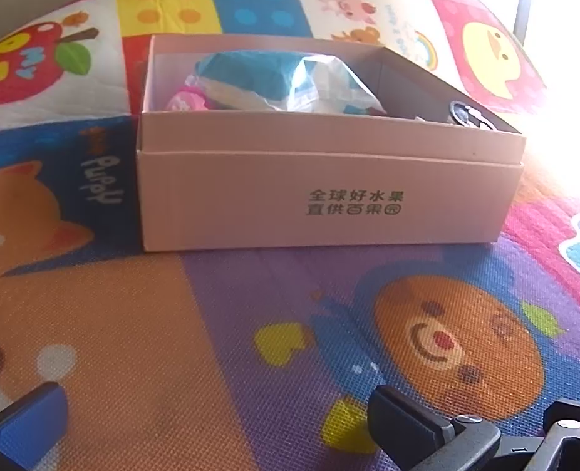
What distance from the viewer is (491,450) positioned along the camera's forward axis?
85mm

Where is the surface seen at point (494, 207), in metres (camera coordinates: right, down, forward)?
(0.114, -0.017, 0.243)

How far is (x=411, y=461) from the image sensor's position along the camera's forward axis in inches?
4.16

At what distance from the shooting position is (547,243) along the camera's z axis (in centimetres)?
27.2

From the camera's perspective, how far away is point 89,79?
0.36 m

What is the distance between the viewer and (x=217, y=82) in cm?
24.8

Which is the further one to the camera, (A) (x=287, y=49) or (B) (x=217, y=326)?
(A) (x=287, y=49)

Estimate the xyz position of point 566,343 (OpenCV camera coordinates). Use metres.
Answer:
(0.138, 0.048, 0.197)

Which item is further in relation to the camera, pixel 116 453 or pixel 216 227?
pixel 216 227

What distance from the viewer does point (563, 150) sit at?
445 millimetres

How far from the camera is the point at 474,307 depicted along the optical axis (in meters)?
0.21

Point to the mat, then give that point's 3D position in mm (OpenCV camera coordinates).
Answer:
[103,341], at (-71, 40, 166)

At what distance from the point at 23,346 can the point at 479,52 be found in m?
0.62

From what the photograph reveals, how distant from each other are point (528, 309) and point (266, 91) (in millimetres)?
174

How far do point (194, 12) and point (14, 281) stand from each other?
1.145 ft

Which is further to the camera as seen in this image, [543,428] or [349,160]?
[349,160]

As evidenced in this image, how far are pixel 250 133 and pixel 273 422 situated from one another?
0.11 m

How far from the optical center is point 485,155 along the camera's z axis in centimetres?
22.4
